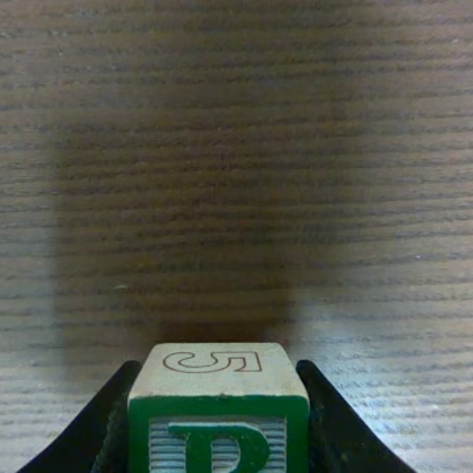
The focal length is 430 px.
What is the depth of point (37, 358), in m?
0.106
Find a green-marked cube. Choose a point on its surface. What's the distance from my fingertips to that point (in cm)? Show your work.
Where the fingertips would meet: pixel (204, 388), depth ≈ 9.5 cm
Green-marked cube: pixel (220, 398), depth ≈ 6.9 cm
Ahead = object depth − fingertip depth = 6.9 − 9.5 = -2.6 cm
Right of the fingertips ≈ 0.3 cm
Down from the fingertips ≈ -0.8 cm
Total distance = √(ahead² + right² + down²) = √((-2.6)² + 0.3² + (-0.8)²) = 2.7 cm
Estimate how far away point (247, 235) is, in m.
0.102
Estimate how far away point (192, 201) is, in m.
0.101
